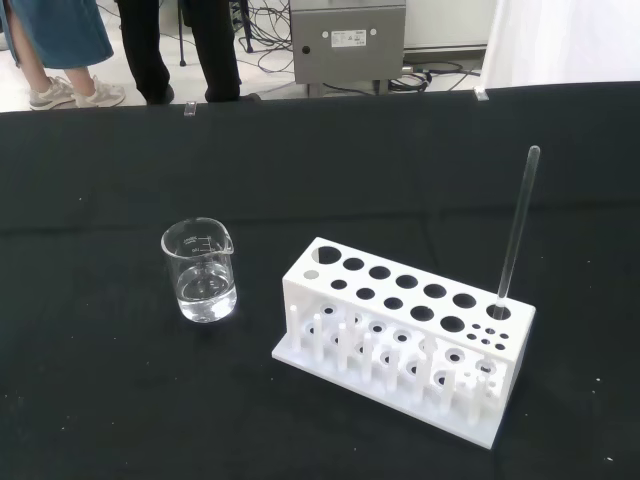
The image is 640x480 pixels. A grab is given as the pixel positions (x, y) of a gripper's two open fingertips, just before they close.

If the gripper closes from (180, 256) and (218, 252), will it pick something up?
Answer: No

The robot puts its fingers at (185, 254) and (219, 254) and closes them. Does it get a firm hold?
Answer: No

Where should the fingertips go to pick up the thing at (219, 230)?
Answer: [[156, 265], [240, 248]]

